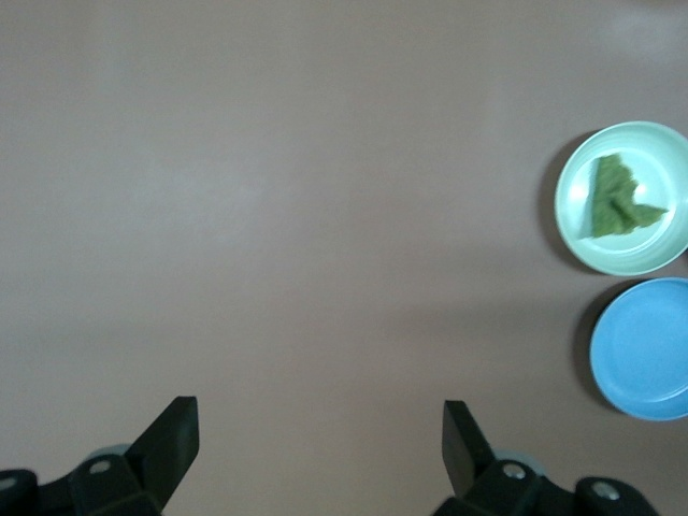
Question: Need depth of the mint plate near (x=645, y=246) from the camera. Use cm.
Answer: about 55.3 cm

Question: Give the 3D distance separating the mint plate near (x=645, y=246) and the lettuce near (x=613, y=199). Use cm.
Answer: about 8.1 cm

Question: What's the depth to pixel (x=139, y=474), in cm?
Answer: about 11.4 cm

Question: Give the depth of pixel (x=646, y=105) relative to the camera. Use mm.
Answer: about 550 mm

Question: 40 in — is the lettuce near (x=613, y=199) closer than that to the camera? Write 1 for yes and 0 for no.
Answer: 1

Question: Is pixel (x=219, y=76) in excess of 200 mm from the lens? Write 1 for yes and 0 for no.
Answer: 1

